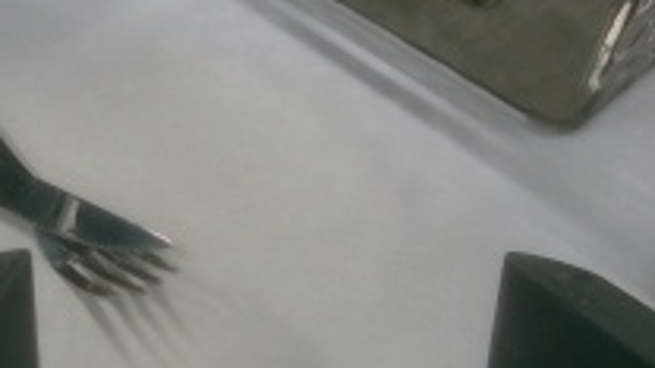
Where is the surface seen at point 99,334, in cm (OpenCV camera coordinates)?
(-6.6, 4.4, 18.8)

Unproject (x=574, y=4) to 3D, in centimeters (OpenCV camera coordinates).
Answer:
(6.5, -4.8, 20.5)

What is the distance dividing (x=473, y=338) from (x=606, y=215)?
59 mm

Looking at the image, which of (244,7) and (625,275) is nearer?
(625,275)

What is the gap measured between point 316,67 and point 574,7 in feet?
0.294

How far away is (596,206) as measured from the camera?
22.1 centimetres

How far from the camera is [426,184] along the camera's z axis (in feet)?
0.740

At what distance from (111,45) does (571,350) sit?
0.229 metres

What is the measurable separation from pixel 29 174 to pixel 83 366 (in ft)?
0.246

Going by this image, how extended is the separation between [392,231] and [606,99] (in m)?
0.083

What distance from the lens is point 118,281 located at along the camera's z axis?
7.84 inches

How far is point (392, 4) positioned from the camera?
0.845 feet

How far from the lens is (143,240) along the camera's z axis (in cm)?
20.5

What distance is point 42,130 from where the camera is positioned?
0.241 metres

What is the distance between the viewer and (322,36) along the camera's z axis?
0.272 meters

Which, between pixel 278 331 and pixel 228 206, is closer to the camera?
pixel 278 331

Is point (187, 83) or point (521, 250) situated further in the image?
point (187, 83)

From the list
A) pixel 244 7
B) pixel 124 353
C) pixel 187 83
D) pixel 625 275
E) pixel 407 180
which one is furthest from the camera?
pixel 244 7

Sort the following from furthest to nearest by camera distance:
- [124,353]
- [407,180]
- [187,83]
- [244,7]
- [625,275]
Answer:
[244,7] → [187,83] → [407,180] → [625,275] → [124,353]

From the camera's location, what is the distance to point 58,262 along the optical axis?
201 millimetres

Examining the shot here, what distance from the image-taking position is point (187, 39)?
10.71 inches

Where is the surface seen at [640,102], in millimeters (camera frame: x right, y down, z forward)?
(100, -26, 248)

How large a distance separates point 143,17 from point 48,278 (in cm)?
12.8
